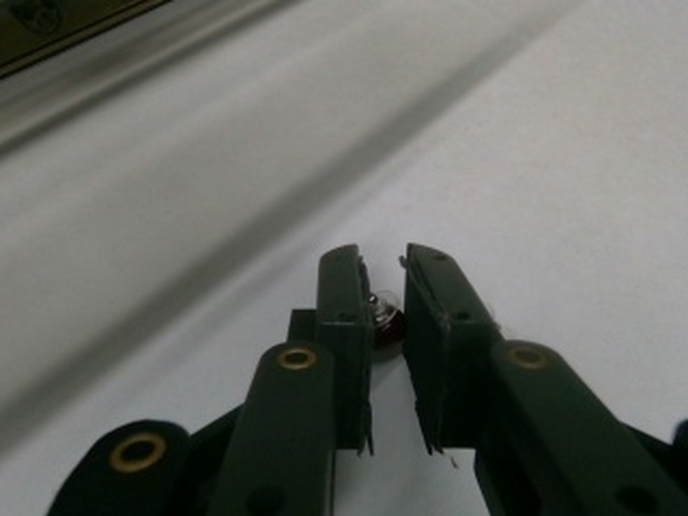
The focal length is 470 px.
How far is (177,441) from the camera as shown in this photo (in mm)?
60

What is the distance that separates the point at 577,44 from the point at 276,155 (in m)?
0.122

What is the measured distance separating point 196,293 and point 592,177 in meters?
0.121

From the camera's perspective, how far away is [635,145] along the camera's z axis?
15.2cm

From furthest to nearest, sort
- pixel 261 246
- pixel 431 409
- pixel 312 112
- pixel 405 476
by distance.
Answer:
pixel 312 112 > pixel 261 246 > pixel 405 476 > pixel 431 409

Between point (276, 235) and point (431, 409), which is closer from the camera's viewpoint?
point (431, 409)

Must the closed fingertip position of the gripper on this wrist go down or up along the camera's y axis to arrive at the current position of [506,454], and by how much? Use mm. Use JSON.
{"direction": "down", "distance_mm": 21}

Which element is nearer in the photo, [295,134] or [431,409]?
[431,409]

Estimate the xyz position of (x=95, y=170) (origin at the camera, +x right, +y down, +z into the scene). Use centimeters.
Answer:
(-6.9, -2.4, 12.8)

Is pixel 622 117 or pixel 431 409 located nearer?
pixel 431 409

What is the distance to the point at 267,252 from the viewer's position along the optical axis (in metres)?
0.122

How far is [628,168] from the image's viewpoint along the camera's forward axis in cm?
14.8

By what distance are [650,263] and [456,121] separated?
0.070 meters

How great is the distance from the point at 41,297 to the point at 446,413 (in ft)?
0.318

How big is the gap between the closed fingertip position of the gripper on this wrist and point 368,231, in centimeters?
2.1

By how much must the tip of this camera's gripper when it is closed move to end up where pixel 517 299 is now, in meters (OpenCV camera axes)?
(0.038, 0.003, 0.009)

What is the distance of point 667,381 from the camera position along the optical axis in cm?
11.7

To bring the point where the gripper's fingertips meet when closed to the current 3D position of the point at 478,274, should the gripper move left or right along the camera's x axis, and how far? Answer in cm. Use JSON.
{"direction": "right", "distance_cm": 2.9}

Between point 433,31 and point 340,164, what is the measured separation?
71 mm

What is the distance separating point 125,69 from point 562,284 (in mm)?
145

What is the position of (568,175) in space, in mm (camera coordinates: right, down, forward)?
(69, -25, 144)

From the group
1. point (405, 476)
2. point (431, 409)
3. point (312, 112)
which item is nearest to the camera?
point (431, 409)

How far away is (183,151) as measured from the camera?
13.4cm

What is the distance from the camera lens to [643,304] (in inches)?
4.97

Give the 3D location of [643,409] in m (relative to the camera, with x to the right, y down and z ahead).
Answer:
(0.072, 0.037, 0.113)

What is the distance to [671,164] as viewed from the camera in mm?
150

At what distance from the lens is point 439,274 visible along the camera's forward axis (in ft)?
0.290
